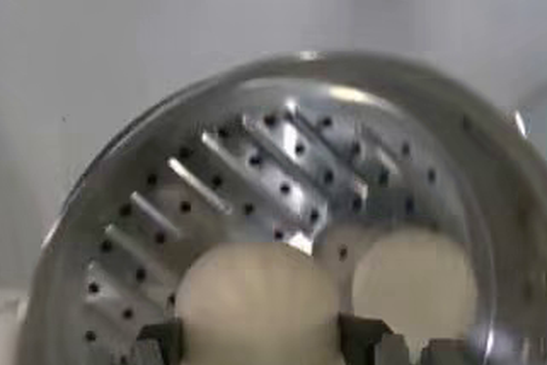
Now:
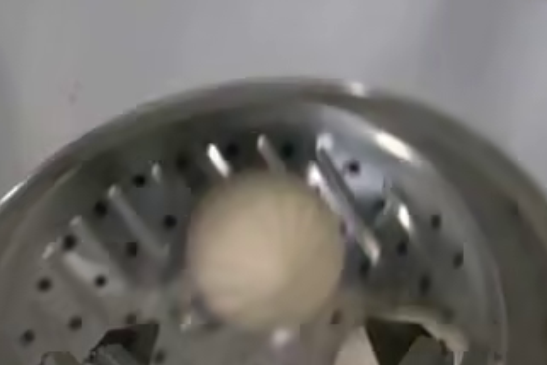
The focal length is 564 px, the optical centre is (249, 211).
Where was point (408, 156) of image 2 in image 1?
[367, 101]
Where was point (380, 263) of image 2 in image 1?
[369, 196]
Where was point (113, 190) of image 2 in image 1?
[134, 193]
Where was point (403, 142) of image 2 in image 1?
[359, 90]
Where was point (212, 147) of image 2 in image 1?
[205, 135]
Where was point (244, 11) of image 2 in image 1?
[193, 11]
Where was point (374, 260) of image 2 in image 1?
[363, 195]
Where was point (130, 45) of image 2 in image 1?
[101, 66]
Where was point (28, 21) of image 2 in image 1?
[5, 68]
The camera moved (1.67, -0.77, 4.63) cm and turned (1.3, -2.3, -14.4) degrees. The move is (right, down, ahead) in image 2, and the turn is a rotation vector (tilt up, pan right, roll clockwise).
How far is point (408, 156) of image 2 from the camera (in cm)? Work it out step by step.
In image 1: (367, 101)
Lens distortion: small
Corrected for the turn = (367, 101) rotated by (-1.3, 2.3, 14.4) degrees = (412, 149)
Disparity in y = 149 - 156 = -7 px, too small to triangulate
Estimated depth: about 28.6 cm
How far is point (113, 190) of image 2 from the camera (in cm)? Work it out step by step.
In image 1: (134, 193)
Lens distortion: small
Corrected for the turn = (134, 193) rotated by (-1.3, 2.3, 14.4) degrees = (164, 181)
Disparity in x = 164 - 113 = 51 px
Pixels from centre = 164 - 249 = -85 px
Depth = (focal length * move right - pixels from centre * move ahead) / disparity = (564 * 1.67 - (-85) * 4.63) / 51 = (941.88 - (-393.55)) / 51 = 1335.43 / 51 = 26.2 cm
